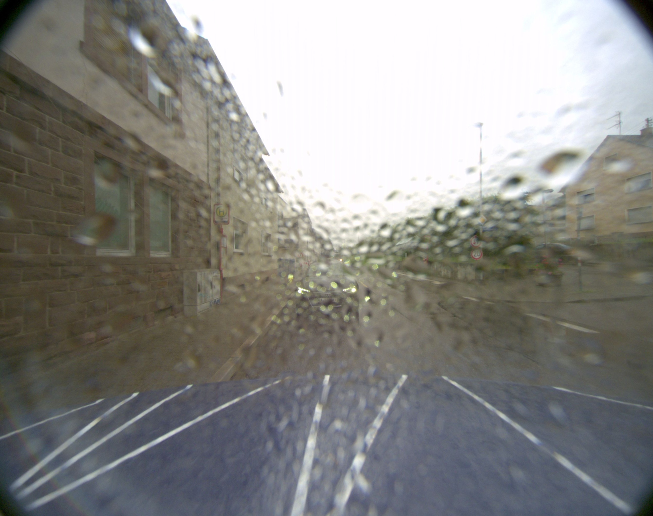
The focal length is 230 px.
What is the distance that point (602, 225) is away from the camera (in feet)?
71.9

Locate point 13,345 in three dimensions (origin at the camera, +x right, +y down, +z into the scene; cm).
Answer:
(-356, 96, 260)

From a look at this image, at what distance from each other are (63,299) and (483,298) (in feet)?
37.6

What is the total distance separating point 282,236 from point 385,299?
26714 millimetres

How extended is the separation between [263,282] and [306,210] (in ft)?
77.4

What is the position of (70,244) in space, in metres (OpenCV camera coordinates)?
(-3.61, -0.23, 3.21)

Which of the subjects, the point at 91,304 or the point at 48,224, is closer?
the point at 48,224

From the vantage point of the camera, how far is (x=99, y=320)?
3585mm

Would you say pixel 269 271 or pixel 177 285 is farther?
pixel 269 271

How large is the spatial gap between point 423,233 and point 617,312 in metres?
17.5

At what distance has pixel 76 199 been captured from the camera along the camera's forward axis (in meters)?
3.32

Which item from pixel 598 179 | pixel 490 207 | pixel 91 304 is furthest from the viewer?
pixel 598 179

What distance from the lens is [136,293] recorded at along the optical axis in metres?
4.28

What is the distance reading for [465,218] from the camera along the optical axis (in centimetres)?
1545

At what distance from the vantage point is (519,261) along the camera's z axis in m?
12.4

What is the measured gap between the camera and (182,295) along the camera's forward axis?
18.1 feet

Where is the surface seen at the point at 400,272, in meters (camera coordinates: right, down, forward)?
(6.99, 1.16, 22.14)

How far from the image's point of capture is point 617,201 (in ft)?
68.3

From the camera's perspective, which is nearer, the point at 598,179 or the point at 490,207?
the point at 490,207

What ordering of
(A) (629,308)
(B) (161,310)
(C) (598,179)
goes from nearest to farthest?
(B) (161,310)
(A) (629,308)
(C) (598,179)

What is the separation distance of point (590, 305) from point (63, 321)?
1195 cm

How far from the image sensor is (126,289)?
406cm

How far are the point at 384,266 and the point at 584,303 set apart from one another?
19.4m
